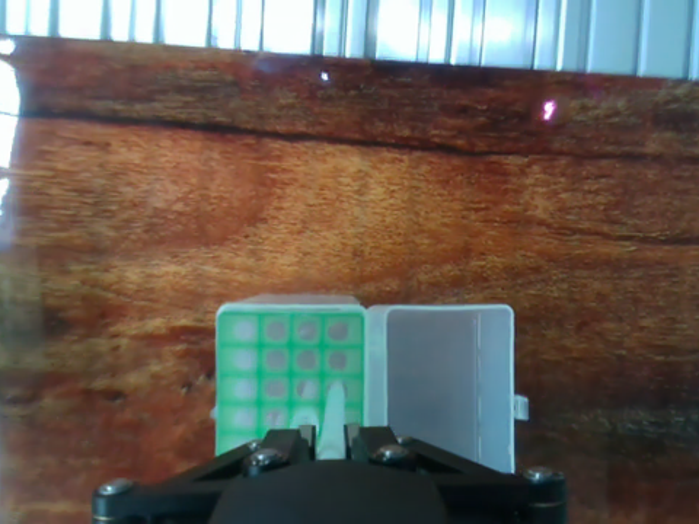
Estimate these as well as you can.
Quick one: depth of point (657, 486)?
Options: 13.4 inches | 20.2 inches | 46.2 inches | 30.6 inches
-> 20.2 inches
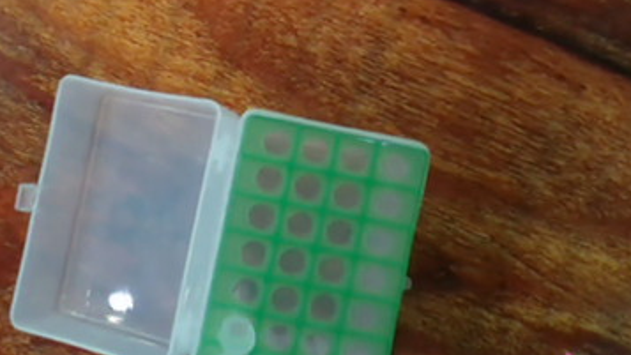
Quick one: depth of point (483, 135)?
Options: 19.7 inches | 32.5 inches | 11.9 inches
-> 19.7 inches
